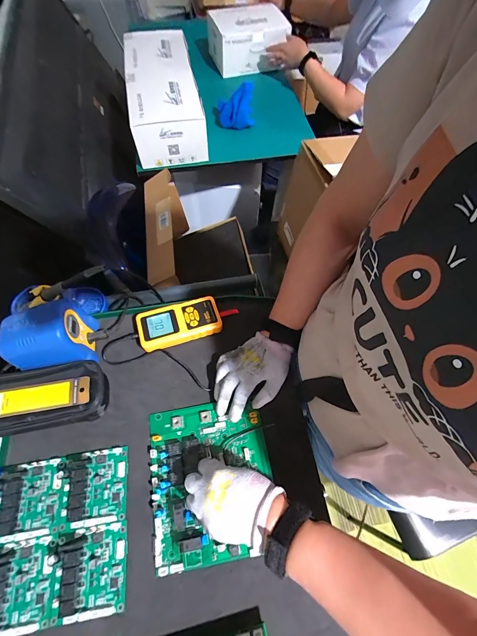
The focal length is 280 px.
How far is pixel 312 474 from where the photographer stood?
0.442m

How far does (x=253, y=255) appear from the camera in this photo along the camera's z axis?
1.115m

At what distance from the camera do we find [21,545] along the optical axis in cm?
37.4

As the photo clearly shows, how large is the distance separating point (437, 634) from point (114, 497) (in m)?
0.376

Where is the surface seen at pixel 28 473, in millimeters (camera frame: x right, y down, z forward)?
(-304, 225, 410)

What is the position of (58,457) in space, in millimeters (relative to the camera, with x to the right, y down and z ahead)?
(-272, 210, 428)

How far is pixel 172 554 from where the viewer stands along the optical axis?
1.220 feet

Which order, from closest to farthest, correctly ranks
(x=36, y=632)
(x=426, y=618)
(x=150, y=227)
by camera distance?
(x=426, y=618) < (x=36, y=632) < (x=150, y=227)

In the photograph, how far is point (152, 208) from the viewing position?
2.335 ft

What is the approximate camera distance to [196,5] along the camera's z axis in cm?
122.5

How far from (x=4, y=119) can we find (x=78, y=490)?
1095mm

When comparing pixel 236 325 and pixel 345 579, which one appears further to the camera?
pixel 236 325

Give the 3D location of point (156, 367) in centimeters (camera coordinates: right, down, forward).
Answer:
(-14.2, 8.5, 49.1)

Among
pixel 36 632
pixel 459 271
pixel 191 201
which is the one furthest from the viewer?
pixel 191 201

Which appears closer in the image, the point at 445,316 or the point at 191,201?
the point at 445,316

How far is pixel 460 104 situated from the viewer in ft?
0.574

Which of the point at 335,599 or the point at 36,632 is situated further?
the point at 36,632

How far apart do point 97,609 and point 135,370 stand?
0.302 meters

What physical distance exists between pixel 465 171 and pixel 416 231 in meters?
0.041

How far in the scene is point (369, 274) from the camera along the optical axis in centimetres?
23.3

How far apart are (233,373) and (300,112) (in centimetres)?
100.1

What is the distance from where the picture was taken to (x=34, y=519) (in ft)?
1.275

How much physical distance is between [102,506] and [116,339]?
10.10 inches
